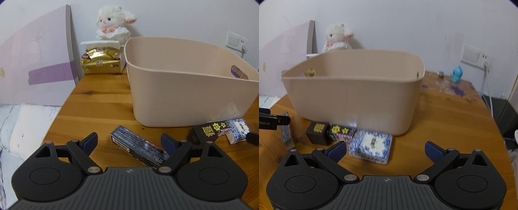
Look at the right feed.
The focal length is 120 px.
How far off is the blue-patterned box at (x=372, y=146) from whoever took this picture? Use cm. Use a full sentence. The camera sees the blue-patterned box at (x=372, y=146) at a depth of 18.2 centimetres.
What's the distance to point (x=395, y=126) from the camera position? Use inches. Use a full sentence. The camera sees point (x=395, y=126) at a depth of 7.9 inches.
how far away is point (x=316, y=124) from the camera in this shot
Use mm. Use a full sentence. From the viewpoint of this photo, point (x=316, y=124) is 201 millimetres away.
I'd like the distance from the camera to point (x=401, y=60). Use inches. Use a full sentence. The depth of point (x=401, y=60) is 12.5 inches.
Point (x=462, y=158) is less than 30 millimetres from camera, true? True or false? False
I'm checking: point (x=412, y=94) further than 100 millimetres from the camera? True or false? True
